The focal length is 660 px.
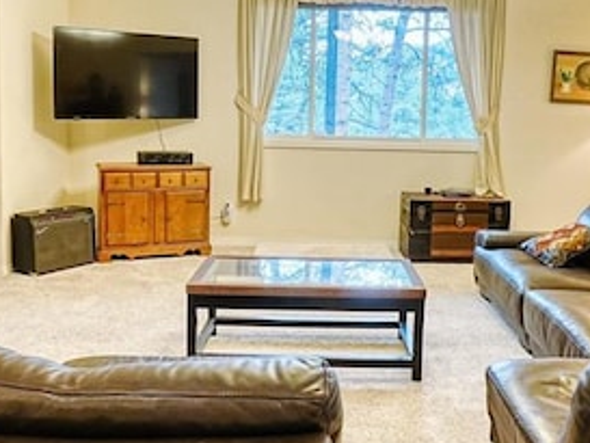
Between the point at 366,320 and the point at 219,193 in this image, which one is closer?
the point at 366,320

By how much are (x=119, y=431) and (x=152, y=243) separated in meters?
4.31

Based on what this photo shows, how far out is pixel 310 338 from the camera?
367cm

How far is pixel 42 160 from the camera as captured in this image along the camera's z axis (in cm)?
550

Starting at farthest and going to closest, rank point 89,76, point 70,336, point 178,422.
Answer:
point 89,76 > point 70,336 > point 178,422

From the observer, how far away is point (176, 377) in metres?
1.33

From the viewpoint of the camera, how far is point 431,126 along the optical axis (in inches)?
233

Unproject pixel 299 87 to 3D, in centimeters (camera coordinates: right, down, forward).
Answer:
(5, -123, 590)

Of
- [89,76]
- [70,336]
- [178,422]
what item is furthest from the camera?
[89,76]

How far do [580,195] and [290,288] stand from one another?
3.96 meters

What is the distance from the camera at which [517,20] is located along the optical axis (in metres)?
5.66

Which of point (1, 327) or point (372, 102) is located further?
point (372, 102)

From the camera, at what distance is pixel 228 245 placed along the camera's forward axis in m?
5.97

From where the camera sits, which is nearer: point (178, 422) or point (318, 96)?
point (178, 422)

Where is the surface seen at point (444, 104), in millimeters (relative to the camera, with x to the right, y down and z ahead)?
(1387, -1083, 5894)

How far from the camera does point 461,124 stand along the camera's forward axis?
5.91 metres

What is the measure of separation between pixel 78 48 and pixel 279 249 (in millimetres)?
2298

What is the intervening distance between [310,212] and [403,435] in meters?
3.53

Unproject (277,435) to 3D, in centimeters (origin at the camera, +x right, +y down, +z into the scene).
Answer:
(-3, 40, 130)

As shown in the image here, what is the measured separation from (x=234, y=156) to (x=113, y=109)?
3.71 feet

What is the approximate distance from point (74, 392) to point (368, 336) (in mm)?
2580

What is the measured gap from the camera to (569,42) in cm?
568

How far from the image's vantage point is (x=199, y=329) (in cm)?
356
